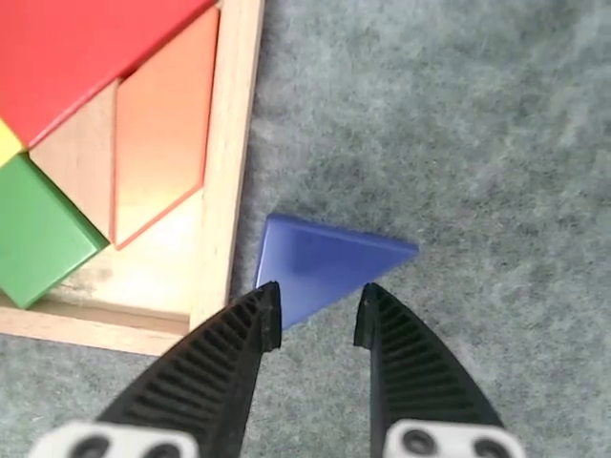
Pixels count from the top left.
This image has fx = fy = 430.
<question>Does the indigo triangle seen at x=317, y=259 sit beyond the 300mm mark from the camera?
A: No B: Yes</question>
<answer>A</answer>
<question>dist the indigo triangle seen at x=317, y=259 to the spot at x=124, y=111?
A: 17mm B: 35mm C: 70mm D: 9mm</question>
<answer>C</answer>
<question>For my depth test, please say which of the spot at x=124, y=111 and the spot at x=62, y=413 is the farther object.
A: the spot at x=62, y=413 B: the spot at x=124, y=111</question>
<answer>A</answer>
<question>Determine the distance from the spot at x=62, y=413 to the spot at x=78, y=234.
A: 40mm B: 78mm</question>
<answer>B</answer>
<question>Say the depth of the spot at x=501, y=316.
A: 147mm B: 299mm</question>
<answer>A</answer>
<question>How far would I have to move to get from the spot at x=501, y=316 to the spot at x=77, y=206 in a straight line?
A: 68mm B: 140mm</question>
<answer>B</answer>
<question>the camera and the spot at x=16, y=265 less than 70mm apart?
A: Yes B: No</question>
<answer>B</answer>
